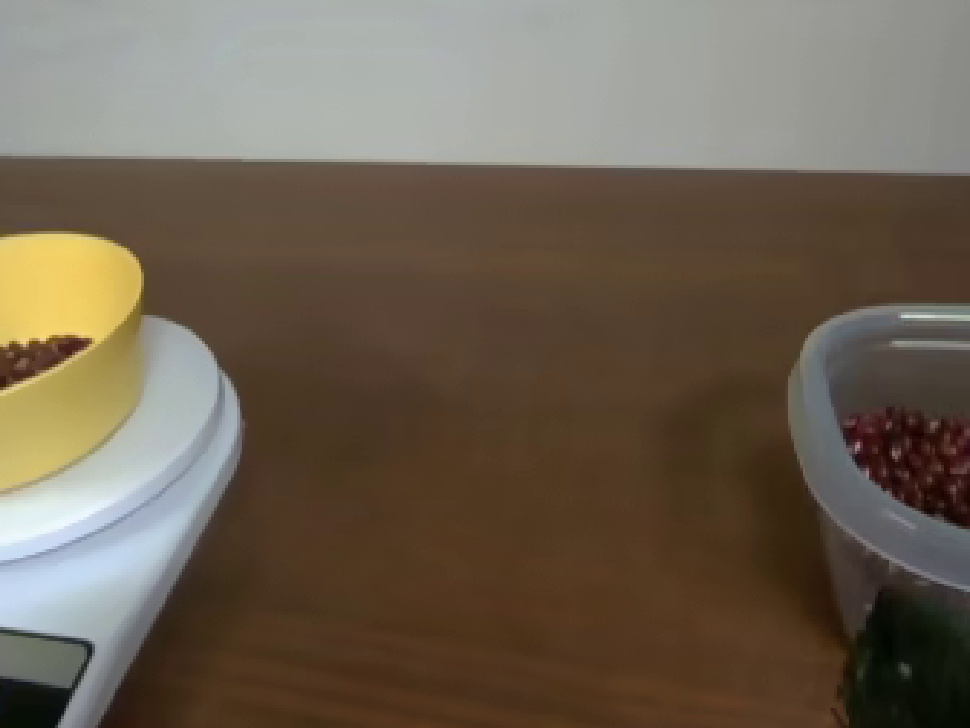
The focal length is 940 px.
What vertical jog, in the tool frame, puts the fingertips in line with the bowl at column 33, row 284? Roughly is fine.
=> Down by 9 cm.
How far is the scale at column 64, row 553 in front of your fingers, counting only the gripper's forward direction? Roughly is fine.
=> ~17 cm.
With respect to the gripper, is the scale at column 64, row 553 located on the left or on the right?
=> Left.
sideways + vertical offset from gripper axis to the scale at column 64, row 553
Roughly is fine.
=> Left by 12 cm; down by 14 cm.
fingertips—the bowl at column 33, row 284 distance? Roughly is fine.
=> ~33 cm.
